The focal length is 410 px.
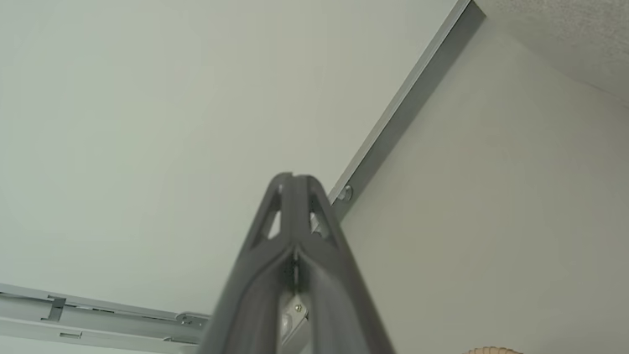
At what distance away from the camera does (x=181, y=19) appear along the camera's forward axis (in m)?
0.558

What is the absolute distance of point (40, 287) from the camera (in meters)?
0.765

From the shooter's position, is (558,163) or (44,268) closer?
(558,163)

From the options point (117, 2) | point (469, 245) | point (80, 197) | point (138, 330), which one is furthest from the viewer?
point (138, 330)

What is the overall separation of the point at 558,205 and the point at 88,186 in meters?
0.693

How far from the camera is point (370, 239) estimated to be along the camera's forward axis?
2.625 feet

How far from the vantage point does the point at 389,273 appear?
0.732 meters

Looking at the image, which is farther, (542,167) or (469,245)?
(469,245)

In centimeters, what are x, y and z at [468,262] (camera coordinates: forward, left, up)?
(60.4, -21.5, -12.0)

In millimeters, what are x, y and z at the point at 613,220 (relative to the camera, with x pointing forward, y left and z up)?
(465, -321, -46)

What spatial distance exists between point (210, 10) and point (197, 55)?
7.0 centimetres

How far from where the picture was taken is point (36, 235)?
2.284 feet

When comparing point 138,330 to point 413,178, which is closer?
point 413,178

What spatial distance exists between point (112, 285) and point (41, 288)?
13.2 centimetres

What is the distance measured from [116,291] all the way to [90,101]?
0.426 metres

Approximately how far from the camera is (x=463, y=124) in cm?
68.1

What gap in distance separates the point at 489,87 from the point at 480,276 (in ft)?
0.943

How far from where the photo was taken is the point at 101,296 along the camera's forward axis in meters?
0.821

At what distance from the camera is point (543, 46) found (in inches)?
13.20

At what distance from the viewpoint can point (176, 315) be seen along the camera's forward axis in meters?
0.905

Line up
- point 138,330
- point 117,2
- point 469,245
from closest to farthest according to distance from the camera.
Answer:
point 117,2 → point 469,245 → point 138,330

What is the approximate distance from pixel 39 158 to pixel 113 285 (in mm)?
320

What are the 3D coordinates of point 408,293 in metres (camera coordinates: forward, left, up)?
(0.684, -0.148, -0.185)
